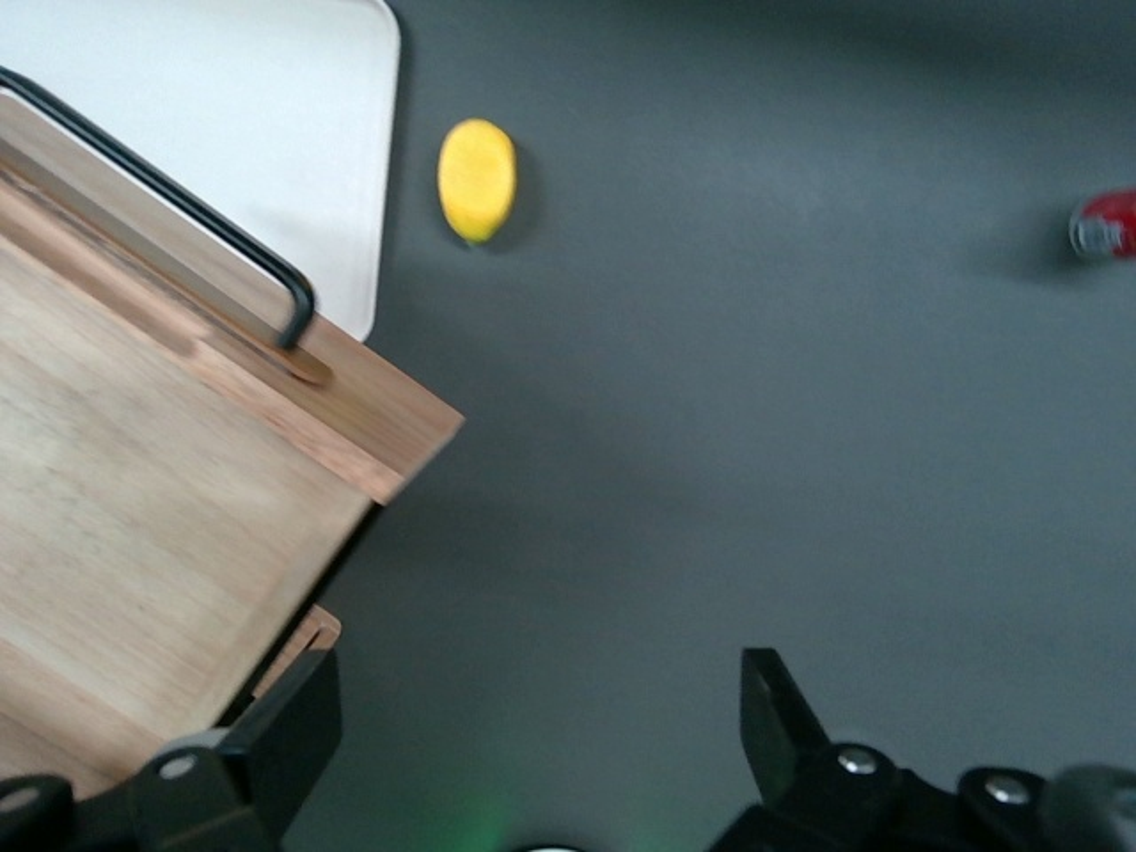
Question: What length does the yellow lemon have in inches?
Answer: 3.3 inches or so.

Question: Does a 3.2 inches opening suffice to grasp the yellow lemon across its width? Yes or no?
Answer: Yes

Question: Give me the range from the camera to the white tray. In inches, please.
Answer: I'd estimate 20.1 inches.

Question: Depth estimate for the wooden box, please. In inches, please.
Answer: It's roughly 14.0 inches from the lens.

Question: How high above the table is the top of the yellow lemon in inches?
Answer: Its top is 1.7 inches up.

